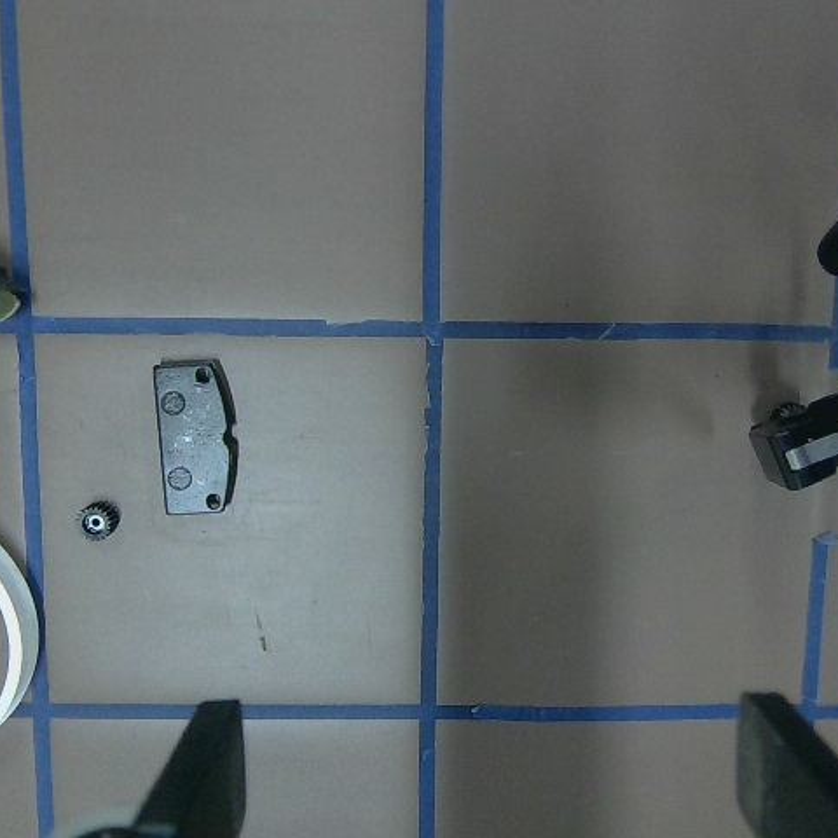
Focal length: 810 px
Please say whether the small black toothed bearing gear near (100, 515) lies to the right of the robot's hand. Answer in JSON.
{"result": false}

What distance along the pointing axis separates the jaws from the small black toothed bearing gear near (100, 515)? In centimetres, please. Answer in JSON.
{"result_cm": 32}

